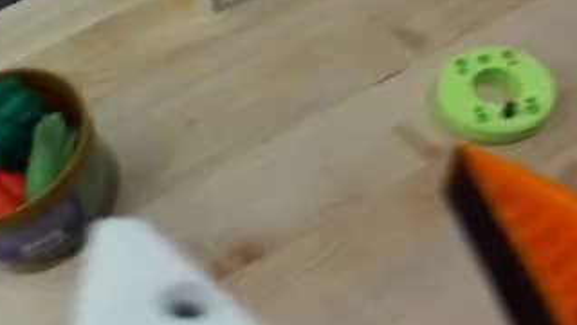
**Question:** Could you estimate how much farther the point at (471, 132) is from the camera than the dark green toy vegetable at (8, 120) in centimeters?
**Answer:** 7.6 cm.

**Question:** How long would a straight line from the point at (498, 116) to the dark green toy vegetable at (8, 120) be in centimeters?
**Answer:** 37.9 cm.

**Question:** Could you estimate how far the point at (543, 136) is from the camera in centimeters?
**Answer:** 55.1 cm.

**Question:** Give me the range from the camera to the point at (498, 116). Give it in centimeters.
**Answer:** 54.2 cm.

**Question:** Please compute the straight-line distance between the point at (471, 132) and the point at (543, 136). Give it in centimeters.
**Answer:** 5.6 cm.

**Question:** I'm checking: the point at (455, 129) further than 30 cm from the camera? Reply YES or NO.
**Answer:** YES.

**Question:** Work out how far the point at (545, 49) is from the camera's viewpoint. Give it in centimeters.
**Answer:** 59.7 cm.

